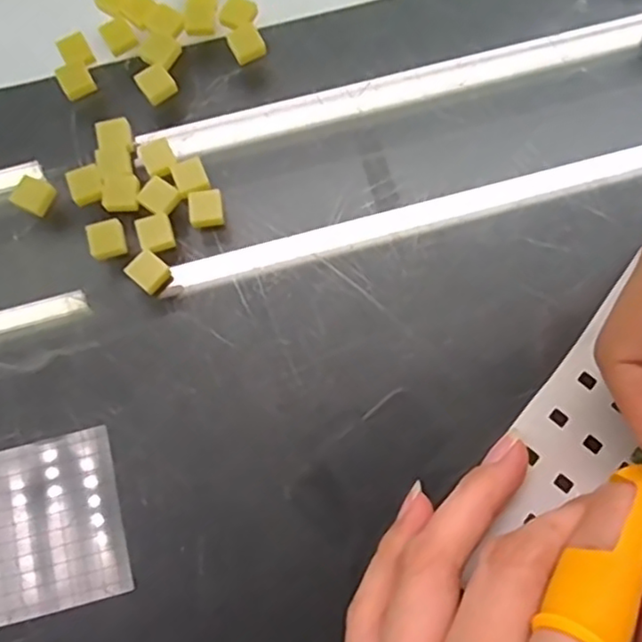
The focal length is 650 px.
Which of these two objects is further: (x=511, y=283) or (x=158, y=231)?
(x=511, y=283)

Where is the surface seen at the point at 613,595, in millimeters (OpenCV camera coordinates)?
(63, 59, 139)

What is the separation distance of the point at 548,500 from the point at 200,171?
0.148 m

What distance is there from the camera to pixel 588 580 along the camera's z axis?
0.466 feet

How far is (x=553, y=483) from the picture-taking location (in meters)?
0.187

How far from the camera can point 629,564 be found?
0.471 feet

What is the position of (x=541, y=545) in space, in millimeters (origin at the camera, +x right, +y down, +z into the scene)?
(53, 54, 155)

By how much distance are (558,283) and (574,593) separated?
64.8cm

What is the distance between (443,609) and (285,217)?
939 millimetres

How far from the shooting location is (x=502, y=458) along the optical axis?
0.177 meters

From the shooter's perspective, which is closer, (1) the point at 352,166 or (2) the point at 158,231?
(2) the point at 158,231

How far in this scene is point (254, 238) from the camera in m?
1.052

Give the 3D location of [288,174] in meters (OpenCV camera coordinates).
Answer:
(-0.052, -0.234, 1.036)

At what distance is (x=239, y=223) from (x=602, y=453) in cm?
90.3

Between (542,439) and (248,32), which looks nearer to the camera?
(542,439)

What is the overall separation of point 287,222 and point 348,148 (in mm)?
154

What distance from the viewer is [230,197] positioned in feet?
3.375

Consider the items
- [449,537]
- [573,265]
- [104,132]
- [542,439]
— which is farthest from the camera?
[573,265]

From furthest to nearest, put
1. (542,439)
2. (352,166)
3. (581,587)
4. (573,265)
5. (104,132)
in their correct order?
(352,166)
(573,265)
(104,132)
(542,439)
(581,587)

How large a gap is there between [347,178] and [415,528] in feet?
3.040

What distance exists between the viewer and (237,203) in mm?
1036

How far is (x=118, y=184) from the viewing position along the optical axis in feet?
0.692

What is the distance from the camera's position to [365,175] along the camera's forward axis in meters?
1.049
